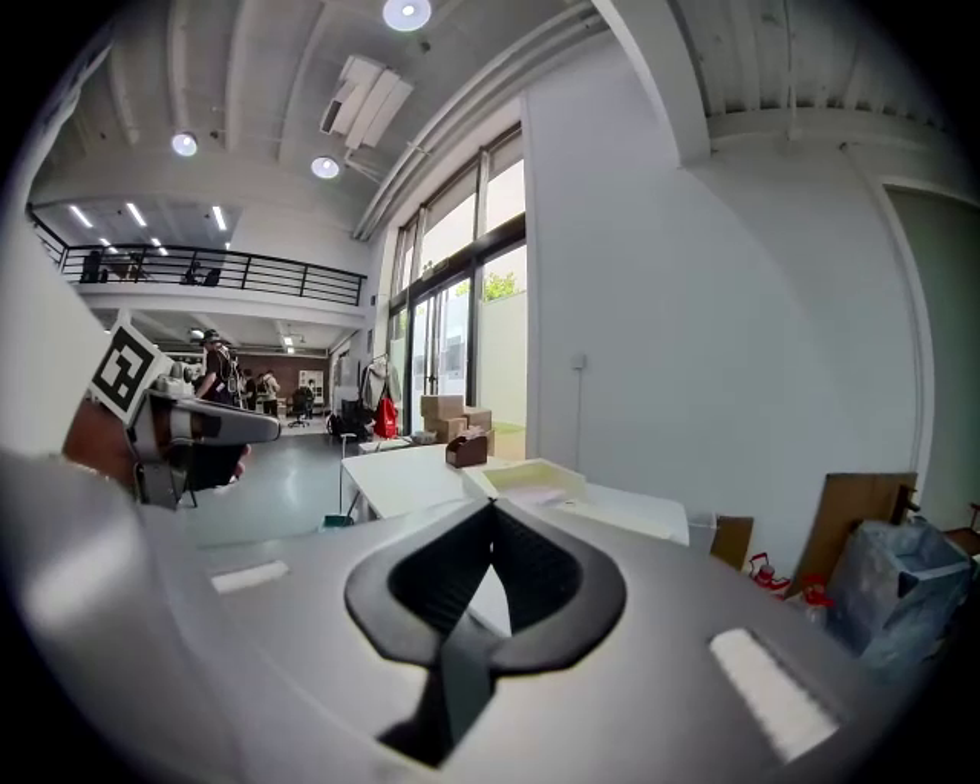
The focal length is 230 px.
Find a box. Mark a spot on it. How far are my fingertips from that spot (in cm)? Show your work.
Where the fingertips would meet: at (480, 495), depth ≈ 10.7 cm
Box: at (437, 406), depth ≈ 163.8 cm
Ahead = object depth - fingertip depth = 163.8 - 10.7 = 153.1 cm
Right of the fingertips ≈ -40.8 cm
Down from the fingertips ≈ 9.2 cm
Total distance = sqrt(ahead^2 + right^2 + down^2) = sqrt(153.1^2 + (-40.8)^2 + 9.2^2) = 158.7 cm
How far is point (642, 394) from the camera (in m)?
1.07
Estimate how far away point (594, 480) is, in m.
1.23
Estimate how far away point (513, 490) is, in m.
0.69
